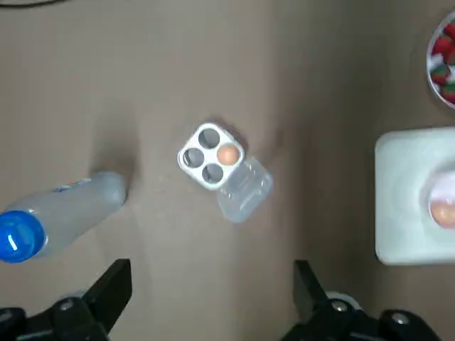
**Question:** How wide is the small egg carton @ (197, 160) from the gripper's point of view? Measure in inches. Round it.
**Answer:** approx. 4 inches

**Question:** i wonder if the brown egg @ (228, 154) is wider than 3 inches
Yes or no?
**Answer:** no

